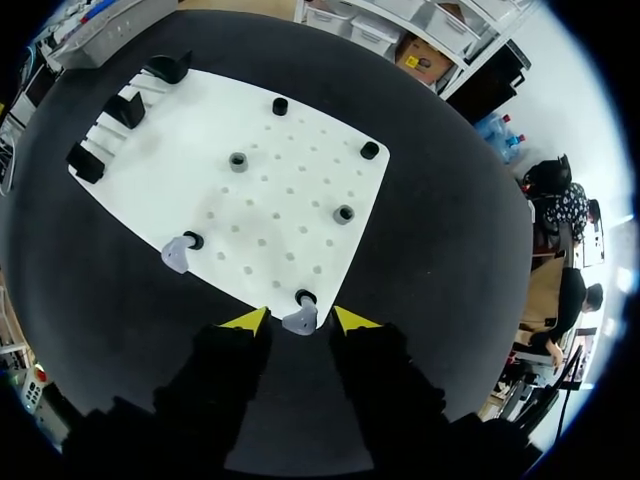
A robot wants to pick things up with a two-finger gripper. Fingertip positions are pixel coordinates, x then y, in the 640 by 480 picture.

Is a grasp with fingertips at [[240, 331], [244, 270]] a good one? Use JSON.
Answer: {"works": false, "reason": "misses"}

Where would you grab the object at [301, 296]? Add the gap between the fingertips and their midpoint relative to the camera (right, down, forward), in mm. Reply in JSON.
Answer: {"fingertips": [[277, 287], [322, 327]], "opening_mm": 38, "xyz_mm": [-4, 46, 124]}

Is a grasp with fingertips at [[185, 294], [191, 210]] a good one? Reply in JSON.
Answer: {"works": true}

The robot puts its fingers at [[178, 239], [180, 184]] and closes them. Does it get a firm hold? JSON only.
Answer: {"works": false, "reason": "finger_hits_object"}

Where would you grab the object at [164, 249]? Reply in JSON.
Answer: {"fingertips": [[190, 282], [191, 223]]}

